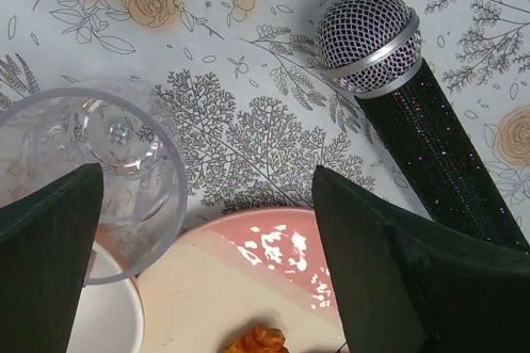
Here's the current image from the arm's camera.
Along the gripper's pointing direction, how far is the fingertip plane from the plate at (246, 269)? In cm, please. Roughly is fine. Answer: Approx. 2 centimetres
I need to center on the plate at (246, 269). Shift left or right? Answer: Right
